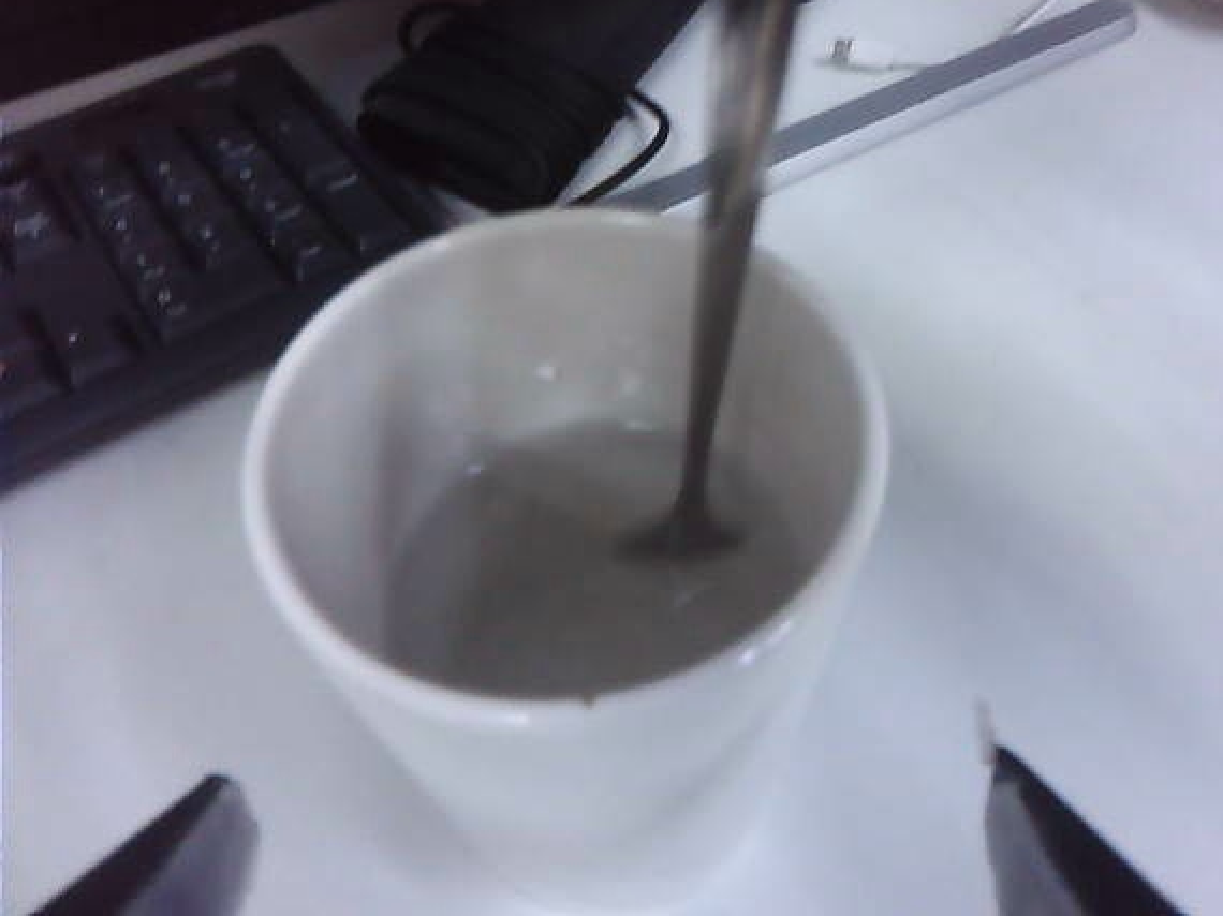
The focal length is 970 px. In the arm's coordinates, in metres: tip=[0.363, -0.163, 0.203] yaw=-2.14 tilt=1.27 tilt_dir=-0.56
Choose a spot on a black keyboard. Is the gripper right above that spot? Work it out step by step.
Black keyboard: at (151, 252)
Spot straight below the gripper: below the picture
Gap right in the picture ≈ -0.157 m
Gap up in the picture ≈ 0.189 m
Picture right, in the arm's axes = (cos(yaw), sin(yaw)) = (cos(-2.14), sin(-2.14)) = (-0.539, -0.842)
Picture up, in the arm's axes = (-sin(yaw), cos(yaw)) = (0.842, -0.539)
Move = gap right * picture right + gap up * picture up = -0.157 * (-0.539, -0.842) + 0.189 * (0.842, -0.539) = (0.244, 0.030) m
New position = tip + move = (0.363, -0.163) + (0.244, 0.030) = (0.607, -0.133) m
Distance to move = sqrt(0.244^2 + 0.030^2) = 0.246 m
Lined up (within 0.02 m)? 0.246 >= 0.02, so no
